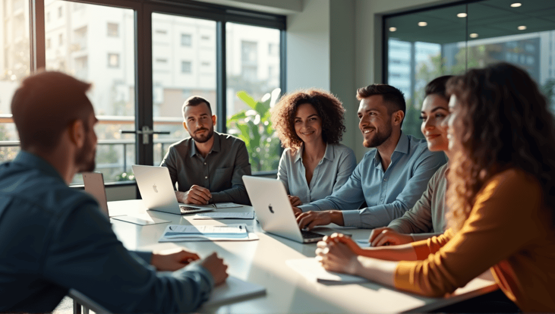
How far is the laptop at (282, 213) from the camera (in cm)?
190.6
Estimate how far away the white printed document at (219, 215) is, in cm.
240.0
